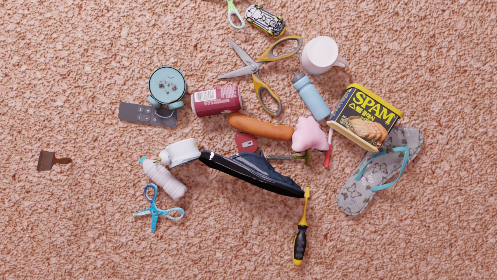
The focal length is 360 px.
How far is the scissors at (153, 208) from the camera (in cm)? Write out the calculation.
Opposite edges: (145, 186), (181, 218)
Actual span across the line of sight ~ 12.1 cm
Span in the image = sqrt((181 - 145)**2 + (218 - 186)**2) = 48 px
Depth = focal length * actual span / span in the image = 360 * 12.1 / 48 = 90.8 cm
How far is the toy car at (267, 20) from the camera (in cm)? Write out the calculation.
Opposite edges: (246, 8), (284, 30)
Actual span across the line of sight ~ 10.4 cm
Span in the image = sqrt((284 - 246)**2 + (30 - 8)**2) = 44 px
Depth = focal length * actual span / span in the image = 360 * 10.4 / 44 = 85.1 cm
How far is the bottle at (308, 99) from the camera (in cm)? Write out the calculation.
Opposite edges: (294, 72), (324, 118)
Actual span across the line of sight ~ 13.2 cm
Span in the image = sqrt((324 - 294)**2 + (118 - 72)**2) = 55 px
Depth = focal length * actual span / span in the image = 360 * 13.2 / 55 = 86.4 cm
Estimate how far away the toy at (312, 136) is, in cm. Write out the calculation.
Opposite edges: (291, 147), (329, 147)
Actual span across the line of sight ~ 8.9 cm
Span in the image = 329 - 291 = 38 px
Depth = focal length * actual span / span in the image = 360 * 8.9 / 38 = 84.3 cm
